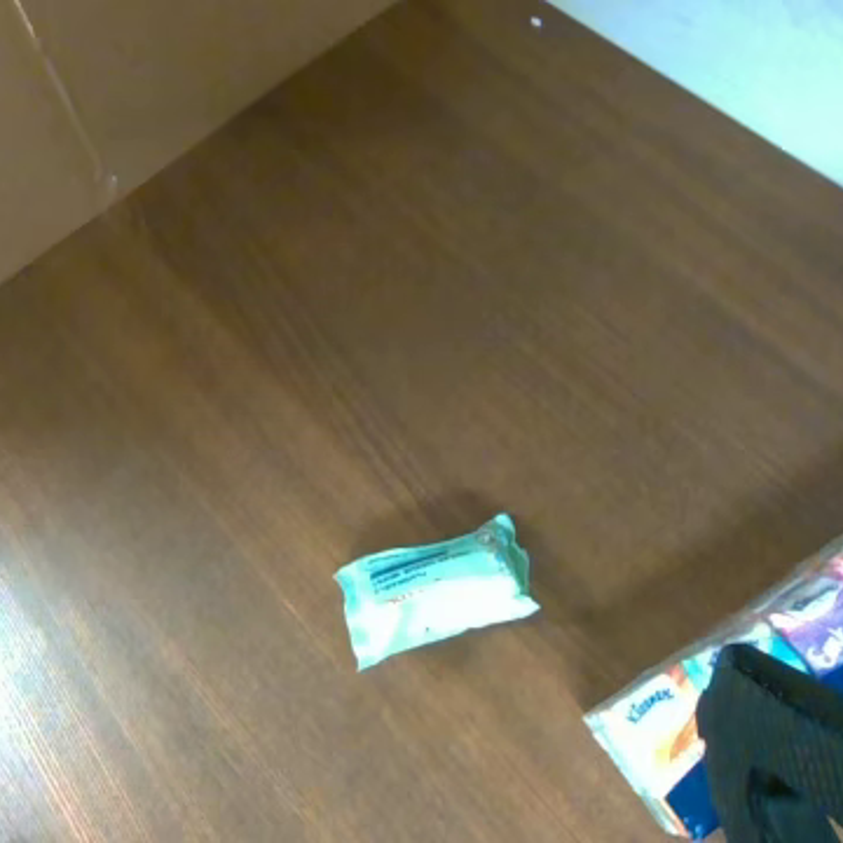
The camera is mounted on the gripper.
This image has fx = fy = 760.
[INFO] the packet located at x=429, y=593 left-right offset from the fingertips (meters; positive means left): -0.056
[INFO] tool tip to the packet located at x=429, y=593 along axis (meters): 0.284
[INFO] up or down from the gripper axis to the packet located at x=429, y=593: down
